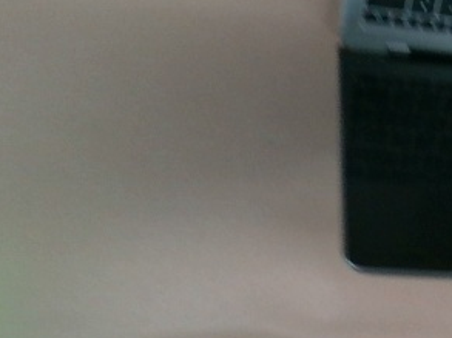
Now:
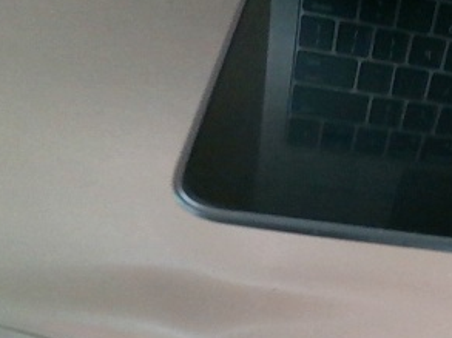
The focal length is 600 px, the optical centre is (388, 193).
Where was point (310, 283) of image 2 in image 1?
[359, 333]
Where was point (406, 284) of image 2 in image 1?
[438, 327]
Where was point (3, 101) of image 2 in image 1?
[130, 201]
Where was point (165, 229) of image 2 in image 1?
[243, 295]
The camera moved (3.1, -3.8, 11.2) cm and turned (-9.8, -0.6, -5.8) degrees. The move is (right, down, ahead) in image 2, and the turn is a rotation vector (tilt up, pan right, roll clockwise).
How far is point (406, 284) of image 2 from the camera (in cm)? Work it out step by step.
Match in image 1: (438, 327)
Lens distortion: small
With the camera's turn undone = (438, 327) rotated by (9.8, 0.6, 5.8) degrees = (435, 227)
Parallax in y = 227 − 284 = -57 px
Pixels from centre = 227 − 193 = 34 px
Depth = (focal length × move down − pixels from centre × move ahead) / parallax = (600 × (-3.8) − 34 × 11.2) / (-57) = (-2280 − 380.8) / (-57) = -2660.8 / (-57) = 46.7 cm
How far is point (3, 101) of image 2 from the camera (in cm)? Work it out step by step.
Match in image 1: (130, 201)
Lens distortion: too large to triangulate
Depth ≈ 33.7 cm
